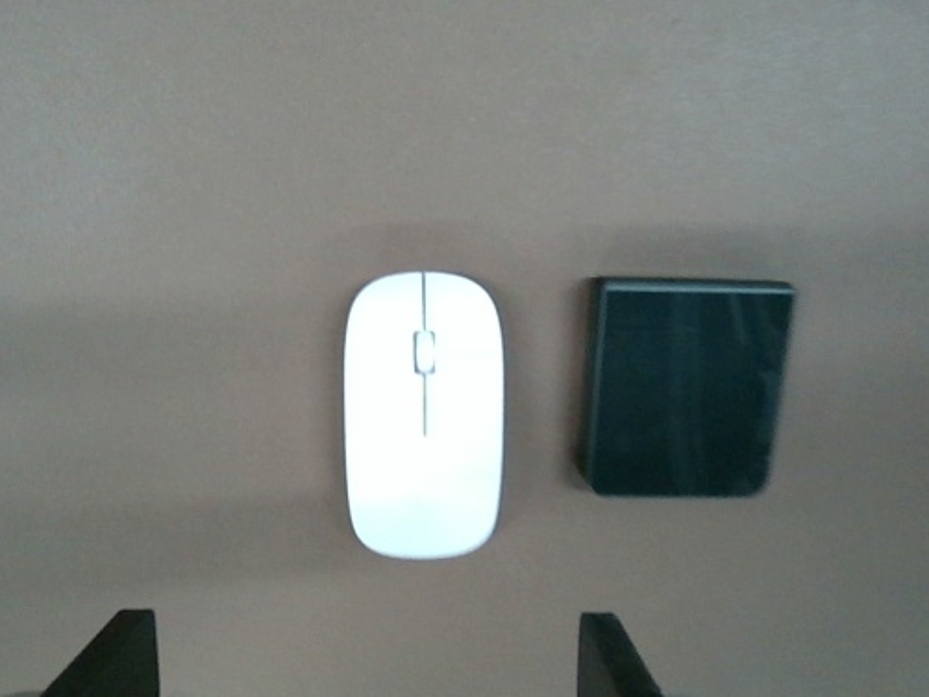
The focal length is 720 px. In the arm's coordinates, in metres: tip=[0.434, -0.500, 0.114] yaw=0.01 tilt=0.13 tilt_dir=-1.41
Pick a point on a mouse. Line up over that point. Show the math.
Mouse: pixel (422, 416)
Where the gripper would land: (379, 491)
Error right in the image ≈ 0.016 m
Error up in the image ≈ 0.029 m
Image right, in the arm's axes = (cos(yaw), sin(yaw)) = (cos(0.01), sin(0.01)) = (1.000, 0.010)
Image up, in the arm's axes = (-sin(yaw), cos(yaw)) = (-0.010, 1.000)
Move = error right × image right + error up × image up = 0.016 × (1.000, 0.010) + 0.029 × (-0.010, 1.000) = (0.016, 0.029) m
Goal = tip + move = (0.434, -0.500) + (0.016, 0.029) = (0.450, -0.471) m
Length of the move = √(0.016² + 0.029²) = 0.033 m
Lined up before moving (within 0.02 m)? 0.033 ≥ 0.02, so no
